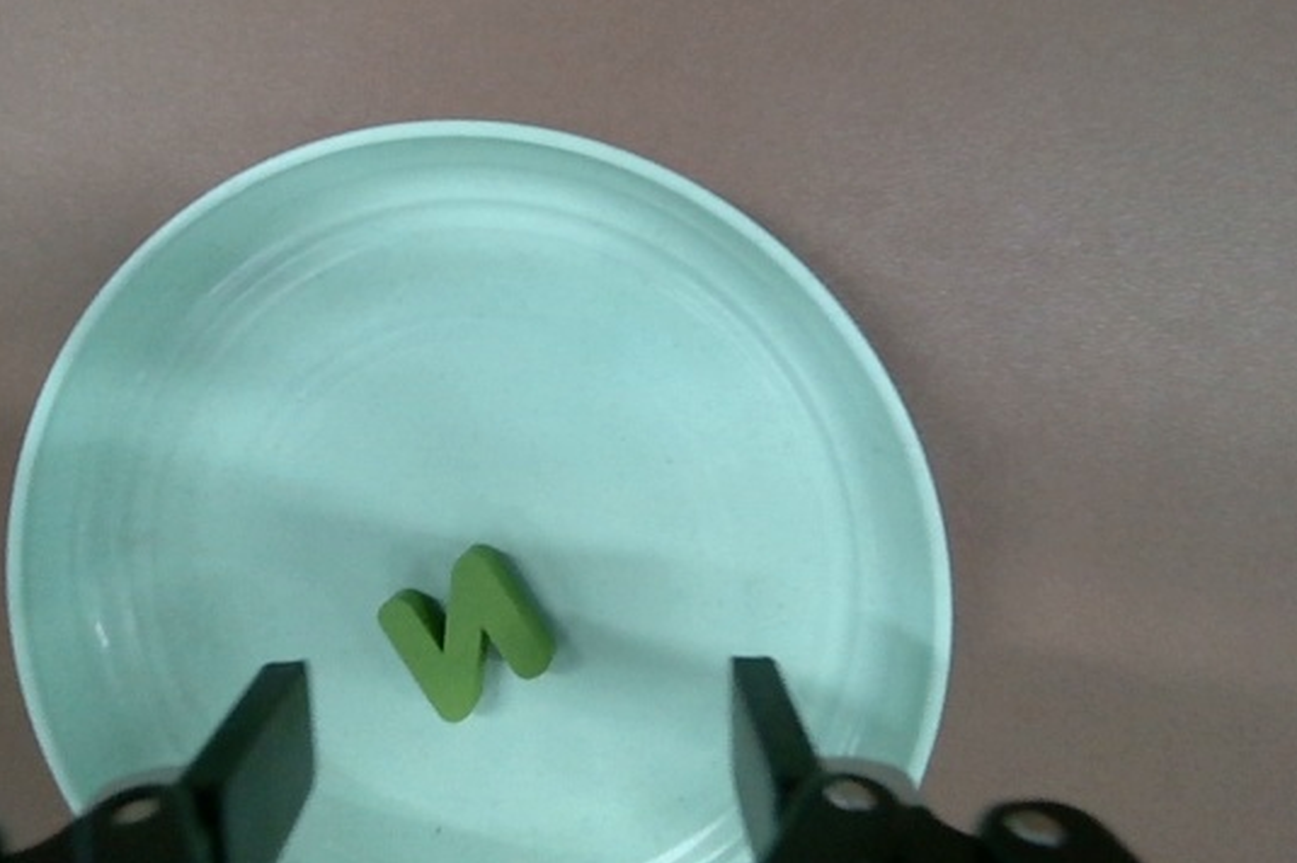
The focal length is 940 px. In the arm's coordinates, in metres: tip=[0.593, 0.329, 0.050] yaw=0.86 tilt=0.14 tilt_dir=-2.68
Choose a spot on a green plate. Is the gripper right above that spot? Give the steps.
Green plate: at (168, 372)
Where the gripper would land: (560, 600)
Offset right in the picture ≈ -0.087 m
Offset up in the picture ≈ 0.053 m
Picture right, in the arm's axes = (cos(yaw), sin(yaw)) = (cos(0.86), sin(0.86)) = (0.652, 0.758)
Picture up, in the arm's axes = (-sin(yaw), cos(yaw)) = (-0.758, 0.652)
Move = offset right * picture right + offset up * picture up = -0.087 * (0.652, 0.758) + 0.053 * (-0.758, 0.652) = (-0.097, -0.031) m
Goal = tip + move = (0.593, 0.329) + (-0.097, -0.031) = (0.496, 0.298) m
Length of the move = sqrt((-0.097)^2 + (-0.031)^2) = 0.102 m
Lined up (within 0.02 m)? 0.102 >= 0.02, so no
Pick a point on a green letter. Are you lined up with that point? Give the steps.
Green letter: at (461, 631)
Where the gripper would land: (560, 600)
Offset right in the picture ≈ -0.021 m
Offset up in the picture ≈ -0.005 m
Picture right, in the arm's axes = (cos(yaw), sin(yaw)) = (cos(0.86), sin(0.86)) = (0.652, 0.758)
Picture up, in the arm's axes = (-sin(yaw), cos(yaw)) = (-0.758, 0.652)
Move = offset right * picture right + offset up * picture up = -0.021 * (0.652, 0.758) + (-0.005) * (-0.758, 0.652) = (-0.010, -0.019) m
Goal = tip + move = (0.593, 0.329) + (-0.010, -0.019) = (0.583, 0.310) m
Length of the move = sqrt((-0.010)^2 + (-0.019)^2) = 0.021 m
Lined up (within 0.02 m)? 0.021 >= 0.02, so no
